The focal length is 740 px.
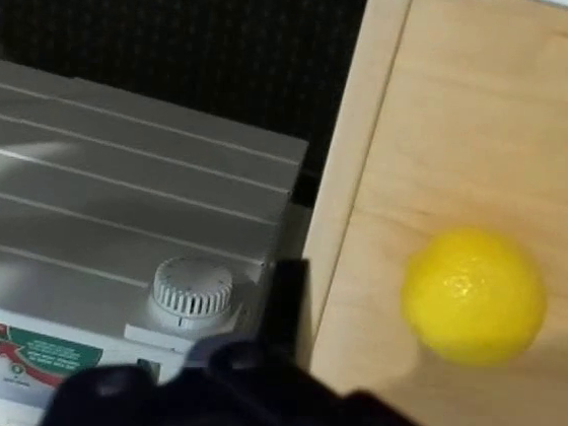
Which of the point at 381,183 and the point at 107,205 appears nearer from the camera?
the point at 381,183

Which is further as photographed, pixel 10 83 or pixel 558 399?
pixel 10 83

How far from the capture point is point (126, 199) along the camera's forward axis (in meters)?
0.777

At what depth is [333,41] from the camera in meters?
1.061

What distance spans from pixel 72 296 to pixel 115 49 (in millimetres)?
589

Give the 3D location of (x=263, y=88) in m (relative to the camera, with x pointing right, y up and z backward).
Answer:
(-0.028, 0.185, -1.113)

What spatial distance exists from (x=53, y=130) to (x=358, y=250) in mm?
572

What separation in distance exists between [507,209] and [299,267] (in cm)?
24.8

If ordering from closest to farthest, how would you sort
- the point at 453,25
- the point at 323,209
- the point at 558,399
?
1. the point at 453,25
2. the point at 323,209
3. the point at 558,399

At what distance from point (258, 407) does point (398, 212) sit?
290 mm

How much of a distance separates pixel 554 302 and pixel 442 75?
146 mm

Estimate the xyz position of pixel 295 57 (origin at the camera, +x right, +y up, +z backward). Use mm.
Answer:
(19, 226, -1081)

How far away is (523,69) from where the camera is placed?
1.104 ft

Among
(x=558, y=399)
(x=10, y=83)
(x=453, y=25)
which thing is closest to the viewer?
(x=453, y=25)

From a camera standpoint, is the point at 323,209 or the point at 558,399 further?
the point at 558,399

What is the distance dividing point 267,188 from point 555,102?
0.537 metres

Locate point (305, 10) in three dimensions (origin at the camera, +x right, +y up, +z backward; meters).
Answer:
(0.033, 0.285, -1.047)

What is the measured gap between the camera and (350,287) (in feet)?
1.366

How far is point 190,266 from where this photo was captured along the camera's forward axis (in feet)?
2.015

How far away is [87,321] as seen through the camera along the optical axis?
607 mm

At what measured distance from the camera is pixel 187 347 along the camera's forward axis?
0.589 metres

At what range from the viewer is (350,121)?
36.5 centimetres

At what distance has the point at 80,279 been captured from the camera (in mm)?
649
